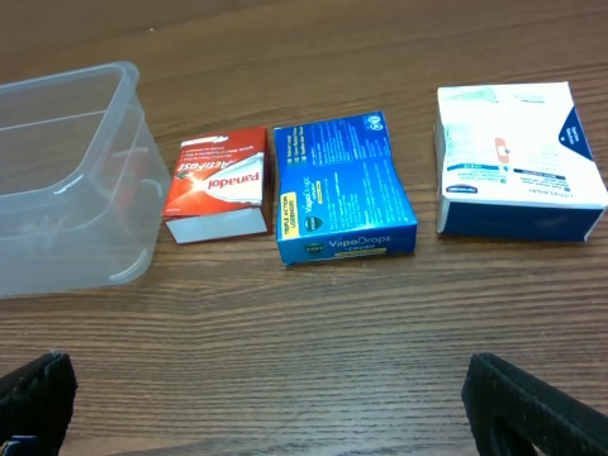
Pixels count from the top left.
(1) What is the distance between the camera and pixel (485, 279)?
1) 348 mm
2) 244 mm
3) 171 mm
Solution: 2
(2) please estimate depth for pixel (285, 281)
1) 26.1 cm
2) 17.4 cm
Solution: 1
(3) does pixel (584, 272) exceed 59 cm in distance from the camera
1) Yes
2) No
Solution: 2
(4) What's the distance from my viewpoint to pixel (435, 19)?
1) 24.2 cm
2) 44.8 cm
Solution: 2
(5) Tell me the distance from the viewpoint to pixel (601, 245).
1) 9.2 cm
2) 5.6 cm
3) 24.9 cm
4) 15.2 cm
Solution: 3
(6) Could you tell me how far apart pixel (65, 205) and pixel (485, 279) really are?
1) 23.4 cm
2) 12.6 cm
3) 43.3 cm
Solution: 1
